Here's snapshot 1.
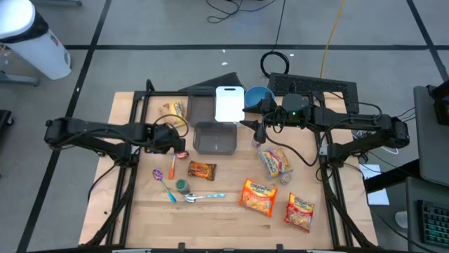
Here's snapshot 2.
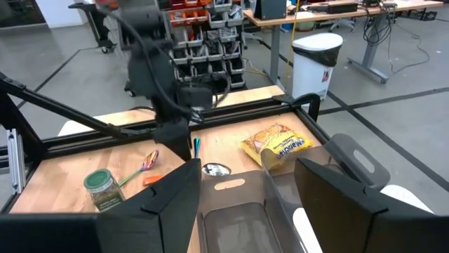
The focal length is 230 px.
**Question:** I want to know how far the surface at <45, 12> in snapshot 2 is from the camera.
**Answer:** The surface at <45, 12> in snapshot 2 has a depth from the camera of 4.61 m.

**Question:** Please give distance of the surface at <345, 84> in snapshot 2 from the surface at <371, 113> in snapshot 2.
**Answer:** distance from the surface at <345, 84> in snapshot 2 to the surface at <371, 113> in snapshot 2 is roughly 0.63 m

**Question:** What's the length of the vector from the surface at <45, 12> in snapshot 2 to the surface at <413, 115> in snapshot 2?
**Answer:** The segment joining the surface at <45, 12> in snapshot 2 and the surface at <413, 115> in snapshot 2 has a length of 6.39 m.

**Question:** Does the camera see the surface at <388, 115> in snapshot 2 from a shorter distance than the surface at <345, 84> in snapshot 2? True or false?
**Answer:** true

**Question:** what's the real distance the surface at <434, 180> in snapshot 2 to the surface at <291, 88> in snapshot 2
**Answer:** The surface at <291, 88> in snapshot 2 lies at a distance from the surface at <434, 180> in snapshot 2 of about 1.46 m.

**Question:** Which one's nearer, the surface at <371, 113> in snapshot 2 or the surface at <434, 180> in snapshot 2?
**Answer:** Of the surface at <371, 113> in snapshot 2 and the surface at <434, 180> in snapshot 2, the camera is closer to the surface at <434, 180> in snapshot 2.

